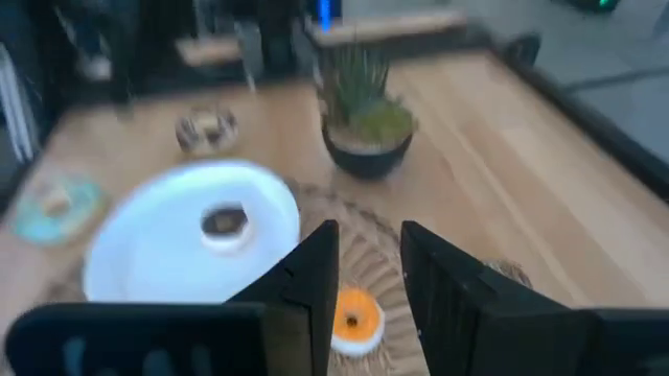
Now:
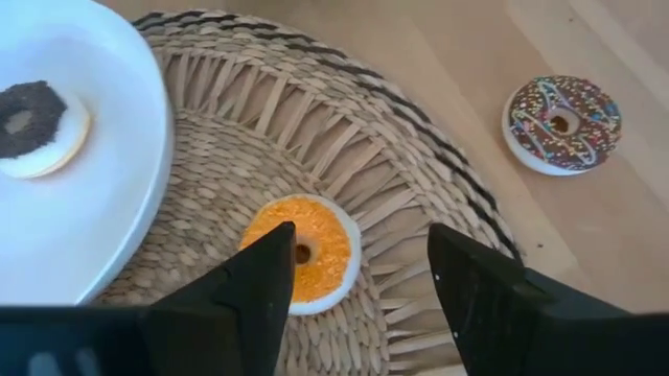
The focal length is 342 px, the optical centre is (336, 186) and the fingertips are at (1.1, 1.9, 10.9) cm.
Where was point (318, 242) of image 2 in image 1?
[363, 314]
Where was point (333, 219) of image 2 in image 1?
[372, 305]
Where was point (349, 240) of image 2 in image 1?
[379, 315]
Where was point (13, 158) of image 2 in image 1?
[216, 238]
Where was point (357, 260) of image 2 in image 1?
[381, 330]
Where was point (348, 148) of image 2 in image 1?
[385, 275]
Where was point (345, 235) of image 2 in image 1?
[377, 312]
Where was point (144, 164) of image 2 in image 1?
[279, 251]
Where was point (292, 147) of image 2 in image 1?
[354, 268]
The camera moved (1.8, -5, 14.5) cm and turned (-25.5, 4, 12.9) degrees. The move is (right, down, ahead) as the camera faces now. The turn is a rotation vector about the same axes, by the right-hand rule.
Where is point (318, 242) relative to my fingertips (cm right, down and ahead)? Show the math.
Same point in image 1: (363, 314)
Lens distortion: small
Corrected for the turn = (363, 314) rotated by (25.5, -4, -12.9) degrees = (348, 151)
Shift in y = 151 - 242 = -91 px
Pixels from centre = 151 - 186 = -35 px
Depth = (focal length * move down - pixels from centre * move ahead) / shift = (342 * (-5) - (-35) * 14.5) / (-91) = (-1710 - (-507.5)) / (-91) = -1202.5 / (-91) = 13.2 cm
Right of the camera = (x - centre x) * depth / focal length = (318 - 336) * 13.2 / 342 = -0.7 cm
Down from the camera = (y - centre y) * depth / focal length = (242 - 186) * 13.2 / 342 = 2.2 cm
Offset = (right, down, depth) - fingertips = (-0.7, 2.2, 13.2) - (1.1, 1.9, 10.9) = (-1.8, 0.3, 2.3) cm
Between the fingers? no
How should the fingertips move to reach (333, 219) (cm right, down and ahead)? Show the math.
Same point in image 1: (372, 305)
Lens distortion: small
Corrected for the turn = (372, 305) rotated by (25.5, -4, -12.9) degrees = (354, 141)
Shift in y = 141 - 219 = -78 px
Pixels from centre = 141 - 186 = -45 px
Depth = (focal length * move down - pixels from centre * move ahead) / shift = (342 * (-5) - (-45) * 14.5) / (-78) = (-1710 - (-652.5)) / (-78) = -1057.5 / (-78) = 13.6 cm
Right of the camera = (x - centre x) * depth / focal length = (333 - 336) * 13.6 / 342 = -0.1 cm
Down from the camera = (y - centre y) * depth / focal length = (219 - 186) * 13.6 / 342 = 1.3 cm
Offset = (right, down, depth) - fingertips = (-0.1, 1.3, 13.6) - (1.1, 1.9, 10.9) = (-1.2, -0.6, 2.7) cm
Between the fingers? no
